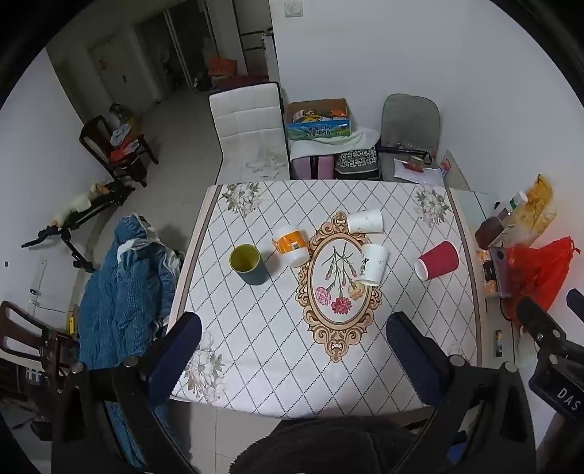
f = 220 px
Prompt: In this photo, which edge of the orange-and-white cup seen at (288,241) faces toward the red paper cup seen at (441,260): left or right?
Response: right

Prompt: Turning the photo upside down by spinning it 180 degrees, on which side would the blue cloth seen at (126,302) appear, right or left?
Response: right

